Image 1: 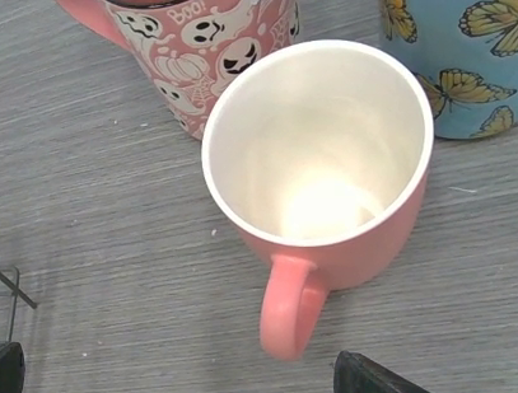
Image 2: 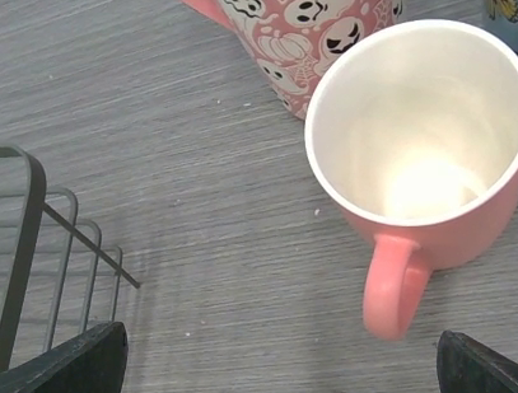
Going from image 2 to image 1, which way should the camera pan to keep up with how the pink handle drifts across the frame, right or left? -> left
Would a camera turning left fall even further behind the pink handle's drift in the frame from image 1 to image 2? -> yes
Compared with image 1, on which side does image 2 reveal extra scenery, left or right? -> left
